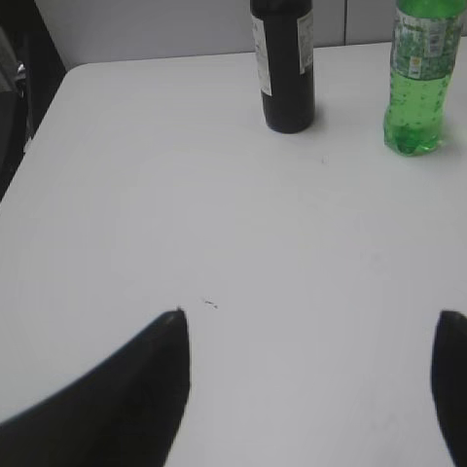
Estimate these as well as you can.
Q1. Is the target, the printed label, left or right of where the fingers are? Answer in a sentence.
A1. The answer is right.

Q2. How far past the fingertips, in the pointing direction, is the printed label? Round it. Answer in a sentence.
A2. I'd say 33 cm.

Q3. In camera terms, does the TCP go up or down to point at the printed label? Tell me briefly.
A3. In the picture, up.

